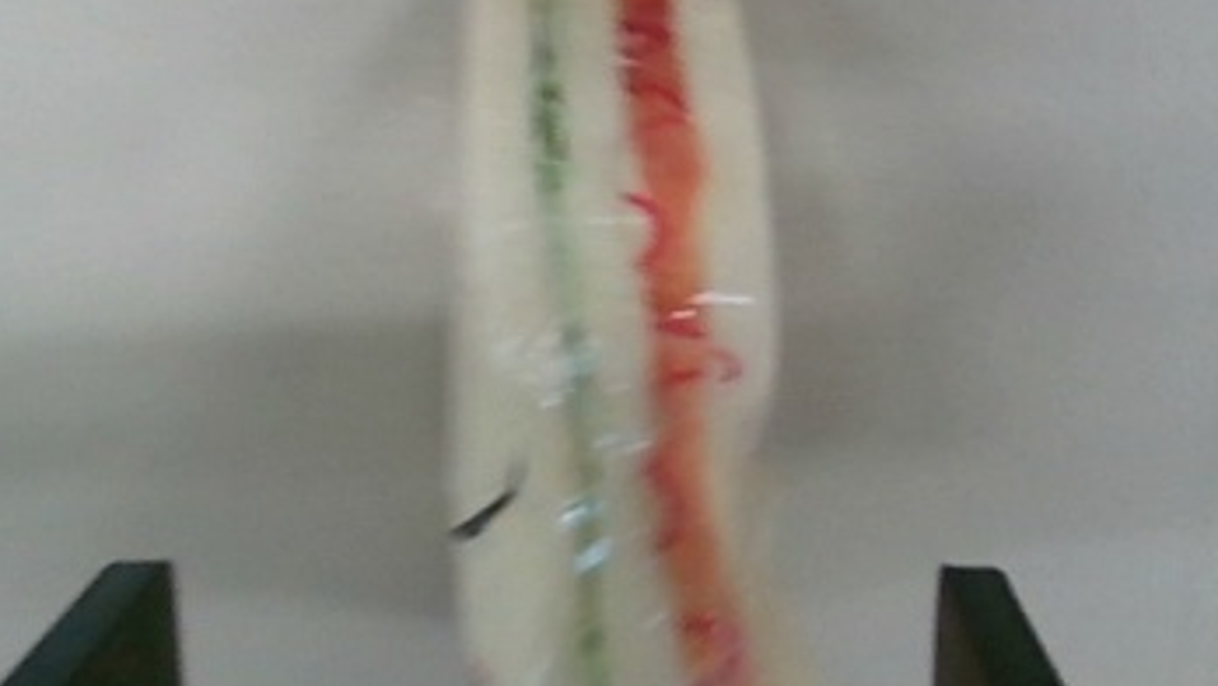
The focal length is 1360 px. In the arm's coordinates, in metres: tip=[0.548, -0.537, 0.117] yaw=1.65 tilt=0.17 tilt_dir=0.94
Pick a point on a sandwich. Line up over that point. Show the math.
Sandwich: pixel (607, 418)
Going straight down, the gripper lands at: (542, 388)
Gap right in the picture: about 0.010 m
Gap up in the picture: about -0.004 m
Picture right, in the arm's axes = (cos(yaw), sin(yaw)) = (cos(1.65), sin(1.65)) = (-0.079, 0.997)
Picture up, in the arm's axes = (-sin(yaw), cos(yaw)) = (-0.997, -0.079)
Move = gap right * picture right + gap up * picture up = 0.010 * (-0.079, 0.997) + (-0.004) * (-0.997, -0.079) = (0.003, 0.010) m
New position = tip + move = (0.548, -0.537) + (0.003, 0.010) = (0.551, -0.527) m
Distance to move = sqrt(0.003^2 + 0.010^2) = 0.010 m
Lined up already (within 0.02 m)? 0.010 < 0.02, so yes
